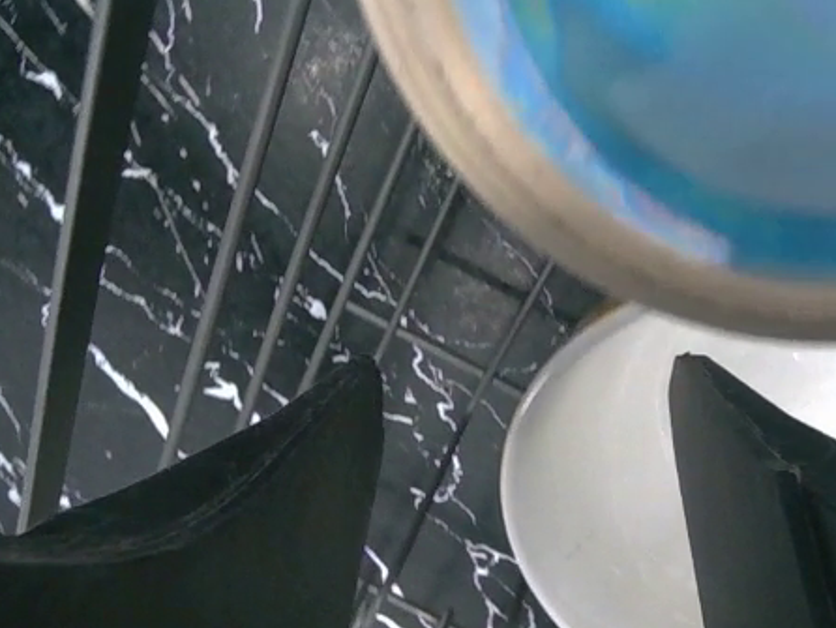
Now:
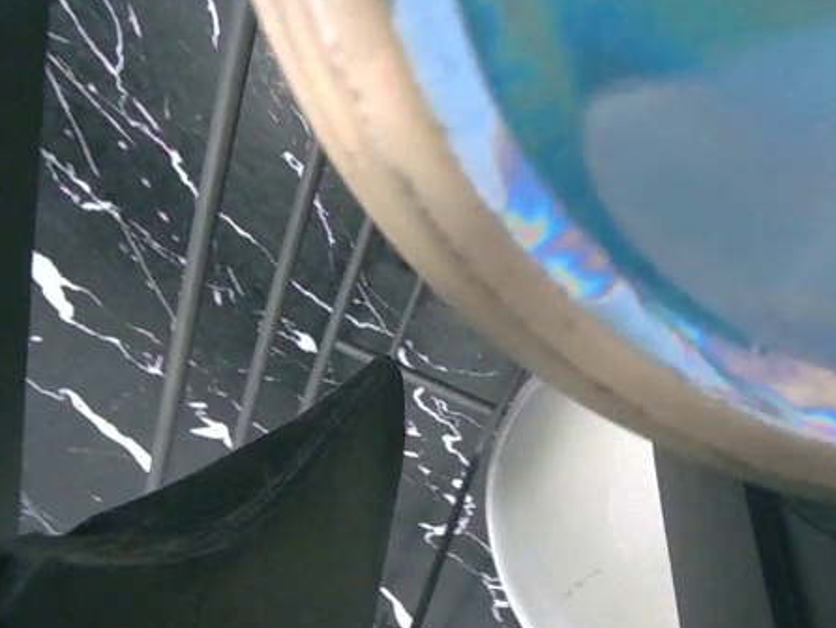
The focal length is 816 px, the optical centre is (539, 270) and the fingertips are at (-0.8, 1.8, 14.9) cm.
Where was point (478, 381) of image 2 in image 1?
[472, 352]
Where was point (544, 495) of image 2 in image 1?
[552, 458]
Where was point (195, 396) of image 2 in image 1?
[211, 356]
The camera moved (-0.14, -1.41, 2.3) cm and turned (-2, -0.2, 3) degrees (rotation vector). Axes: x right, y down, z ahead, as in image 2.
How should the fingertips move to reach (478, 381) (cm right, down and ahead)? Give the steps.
Same point in image 1: (472, 352)
Lens distortion: small
With the camera's turn undone = (472, 352) rotated by (2, 0.2, -3) degrees = (479, 327)
Shift in y = 327 - 381 = -54 px
Pixels from centre = 327 - 270 = 57 px
Depth = (focal length * move down - pixels from centre * move ahead) / shift = (816 * (-1.41) - 57 * 2.3) / (-54) = (-1150.56 - 131.1) / (-54) = -1281.66 / (-54) = 23.7 cm
Right of the camera = (x - centre x) * depth / focal length = (478 - 539) * 23.7 / 816 = -1.8 cm
Down from the camera = (y - centre y) * depth / focal length = (381 - 270) * 23.7 / 816 = 3.2 cm
Offset = (right, down, depth) - fingertips = (-1.8, 3.2, 23.7) - (-0.8, 1.8, 14.9) = (-1.0, 1.4, 8.8) cm
Between the fingers? no
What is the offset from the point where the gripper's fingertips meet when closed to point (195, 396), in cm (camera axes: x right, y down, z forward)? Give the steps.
Same point in image 1: (211, 356)
Lens distortion: small
With the camera's turn undone = (211, 356) rotated by (2, 0.2, -3) degrees = (220, 344)
Shift in y = 344 - 396 = -52 px
Pixels from centre = 344 - 270 = 74 px
Depth = (focal length * move down - pixels from centre * move ahead) / shift = (816 * (-1.41) - 74 * 2.3) / (-52) = (-1150.56 - 170.2) / (-52) = -1320.76 / (-52) = 25.4 cm
Right of the camera = (x - centre x) * depth / focal length = (195 - 539) * 25.4 / 816 = -10.7 cm
Down from the camera = (y - centre y) * depth / focal length = (396 - 270) * 25.4 / 816 = 3.9 cm
Offset = (right, down, depth) - fingertips = (-10.7, 3.9, 25.4) - (-0.8, 1.8, 14.9) = (-9.9, 2.1, 10.5) cm
Between the fingers? no
